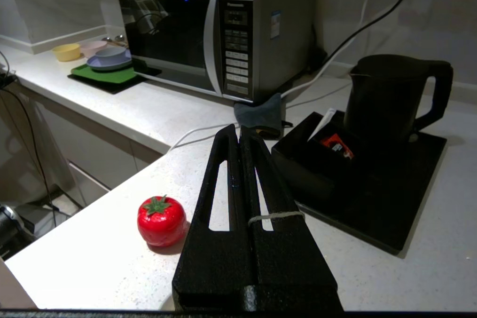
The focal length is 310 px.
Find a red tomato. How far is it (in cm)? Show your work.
Position in the image: (160, 220)
Edges: (153, 196), (170, 246)
Span in the image = sqrt((170 - 153)**2 + (246 - 196)**2) = 53 px
Real span ~ 8.0 cm
Distance = focal length * real span / span in the image = 310 * 8.0 / 53 = 46.8 cm
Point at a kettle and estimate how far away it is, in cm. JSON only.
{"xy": [389, 101], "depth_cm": 54.3}
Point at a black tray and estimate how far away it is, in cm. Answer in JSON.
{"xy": [399, 214], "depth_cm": 49.1}
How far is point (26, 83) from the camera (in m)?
1.18
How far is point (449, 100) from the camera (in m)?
0.79
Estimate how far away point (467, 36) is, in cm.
73.6
